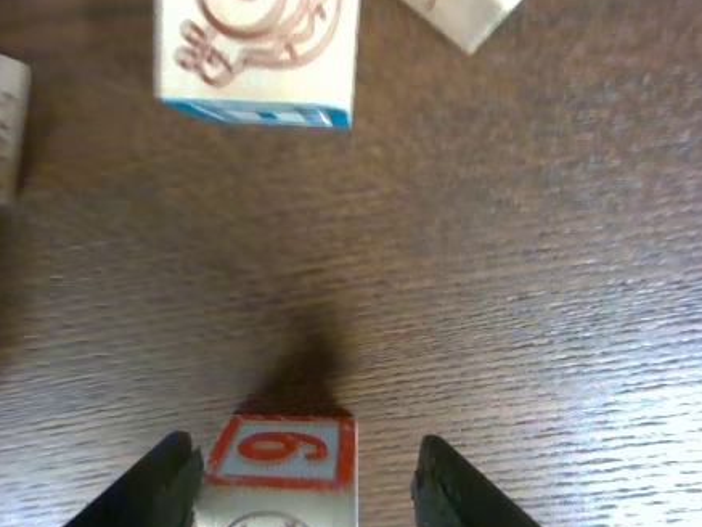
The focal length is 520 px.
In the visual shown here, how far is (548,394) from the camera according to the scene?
0.119 meters

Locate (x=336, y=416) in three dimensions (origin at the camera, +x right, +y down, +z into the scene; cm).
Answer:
(-0.4, 3.5, 12.0)

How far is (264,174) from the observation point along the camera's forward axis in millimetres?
112

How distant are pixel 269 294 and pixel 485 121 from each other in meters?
0.059

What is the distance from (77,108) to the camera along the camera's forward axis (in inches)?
4.33

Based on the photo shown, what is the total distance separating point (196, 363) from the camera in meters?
0.118

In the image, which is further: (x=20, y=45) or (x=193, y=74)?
(x=20, y=45)

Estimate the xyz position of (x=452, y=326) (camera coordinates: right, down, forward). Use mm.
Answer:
(22, 14, 117)

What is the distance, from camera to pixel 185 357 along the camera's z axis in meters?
0.118

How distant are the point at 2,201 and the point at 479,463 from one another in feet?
0.403

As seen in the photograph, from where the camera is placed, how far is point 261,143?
11.1 cm

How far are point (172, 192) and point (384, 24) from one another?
0.057m

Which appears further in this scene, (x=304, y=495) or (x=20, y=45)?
(x=20, y=45)

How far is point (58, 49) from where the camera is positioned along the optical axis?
0.355 ft

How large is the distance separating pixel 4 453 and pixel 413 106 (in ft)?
0.423

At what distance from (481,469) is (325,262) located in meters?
0.059

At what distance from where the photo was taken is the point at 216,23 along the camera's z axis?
7.8cm

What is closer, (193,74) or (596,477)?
(193,74)

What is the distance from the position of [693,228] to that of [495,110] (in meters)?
0.047

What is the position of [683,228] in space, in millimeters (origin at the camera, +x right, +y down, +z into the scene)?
(68, -7, 113)

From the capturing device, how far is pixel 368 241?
114mm
